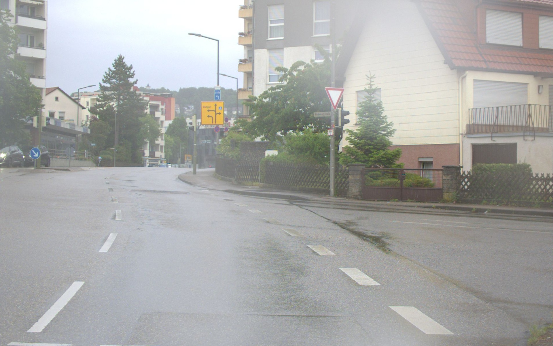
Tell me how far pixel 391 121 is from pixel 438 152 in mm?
2545

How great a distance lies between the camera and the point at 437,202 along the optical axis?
2924cm

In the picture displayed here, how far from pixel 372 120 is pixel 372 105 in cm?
58

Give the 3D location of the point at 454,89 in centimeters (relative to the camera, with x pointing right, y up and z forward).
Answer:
(613, 271, 3358)

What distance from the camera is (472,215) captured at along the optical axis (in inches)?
964

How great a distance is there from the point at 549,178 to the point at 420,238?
11.3 meters

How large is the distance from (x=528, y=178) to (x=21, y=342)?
860 inches

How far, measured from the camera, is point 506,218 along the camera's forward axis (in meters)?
23.4

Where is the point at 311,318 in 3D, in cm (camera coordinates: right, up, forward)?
(34, -136, 911)

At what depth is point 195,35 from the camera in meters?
62.3

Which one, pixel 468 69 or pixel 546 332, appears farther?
pixel 468 69

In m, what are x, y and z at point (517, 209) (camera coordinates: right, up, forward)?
(6.40, -1.05, 26.01)

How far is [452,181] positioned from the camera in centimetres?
3364

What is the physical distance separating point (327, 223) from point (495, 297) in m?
9.82

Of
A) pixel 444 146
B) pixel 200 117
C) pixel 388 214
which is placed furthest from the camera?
pixel 200 117

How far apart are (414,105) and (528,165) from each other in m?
6.70

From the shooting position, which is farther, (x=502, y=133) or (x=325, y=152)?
(x=325, y=152)

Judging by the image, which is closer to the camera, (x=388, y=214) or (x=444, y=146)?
(x=388, y=214)

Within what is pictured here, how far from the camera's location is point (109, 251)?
46.6 ft

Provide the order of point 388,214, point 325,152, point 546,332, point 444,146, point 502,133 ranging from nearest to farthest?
point 546,332, point 388,214, point 502,133, point 444,146, point 325,152

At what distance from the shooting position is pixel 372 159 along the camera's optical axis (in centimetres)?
3215

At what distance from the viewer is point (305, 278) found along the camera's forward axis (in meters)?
11.9

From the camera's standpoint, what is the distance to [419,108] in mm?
35217
